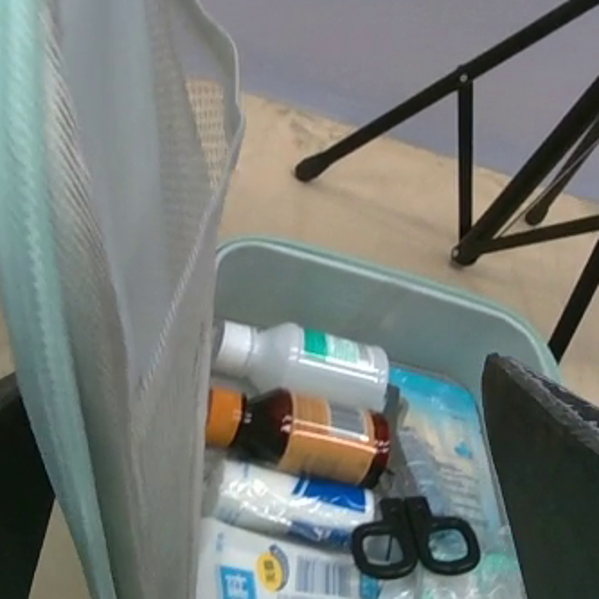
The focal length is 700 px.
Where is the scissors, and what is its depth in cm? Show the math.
Pixel: (405, 524)
Edges: (412, 496), (416, 565)
Apparent size = sqrt((416 - 412)^2 + (565 - 496)^2) = 69 px
Actual size: about 3.4 cm
Depth = focal length * actual size / apparent size = 700 * 3.4 / 69 = 34.5 cm
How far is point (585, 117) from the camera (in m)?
0.483
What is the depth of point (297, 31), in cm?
63.3
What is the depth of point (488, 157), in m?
0.749
